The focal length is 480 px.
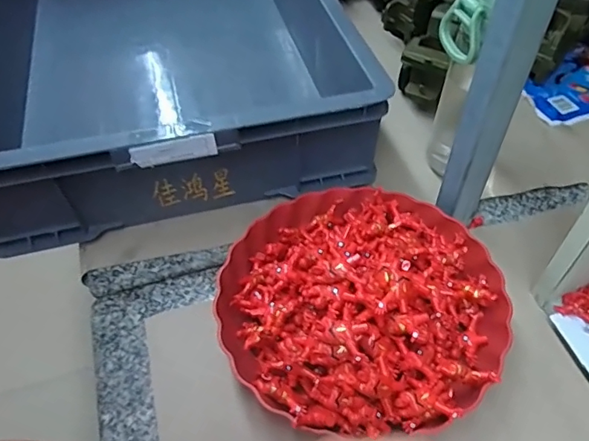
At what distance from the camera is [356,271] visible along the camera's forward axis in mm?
379

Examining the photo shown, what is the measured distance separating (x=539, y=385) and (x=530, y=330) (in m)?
0.050

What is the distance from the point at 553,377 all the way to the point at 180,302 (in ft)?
1.137

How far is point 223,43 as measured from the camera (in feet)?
2.698

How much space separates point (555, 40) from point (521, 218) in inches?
10.61

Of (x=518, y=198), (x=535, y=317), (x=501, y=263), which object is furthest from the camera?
(x=518, y=198)

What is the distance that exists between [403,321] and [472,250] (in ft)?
0.408

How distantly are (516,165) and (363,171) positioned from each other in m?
0.193

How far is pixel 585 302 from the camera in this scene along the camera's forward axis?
42.6 cm

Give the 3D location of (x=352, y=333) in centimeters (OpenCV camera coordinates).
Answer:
(4.2, 8.3, 34.0)

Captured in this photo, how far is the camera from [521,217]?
52.7 centimetres

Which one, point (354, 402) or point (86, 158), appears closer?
point (354, 402)

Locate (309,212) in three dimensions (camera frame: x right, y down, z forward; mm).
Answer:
(17, -6, 493)

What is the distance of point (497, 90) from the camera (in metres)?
0.375

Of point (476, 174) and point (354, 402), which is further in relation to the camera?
point (476, 174)

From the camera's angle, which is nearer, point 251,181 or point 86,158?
point 86,158

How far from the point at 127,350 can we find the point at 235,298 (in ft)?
0.360

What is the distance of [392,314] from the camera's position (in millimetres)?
366

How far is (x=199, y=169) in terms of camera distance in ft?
1.625

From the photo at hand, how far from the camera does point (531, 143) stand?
1.946 ft

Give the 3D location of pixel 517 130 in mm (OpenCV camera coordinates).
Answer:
(288, -114, 613)

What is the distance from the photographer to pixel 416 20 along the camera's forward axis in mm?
717

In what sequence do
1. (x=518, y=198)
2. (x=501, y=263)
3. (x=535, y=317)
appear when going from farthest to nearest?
(x=518, y=198), (x=501, y=263), (x=535, y=317)
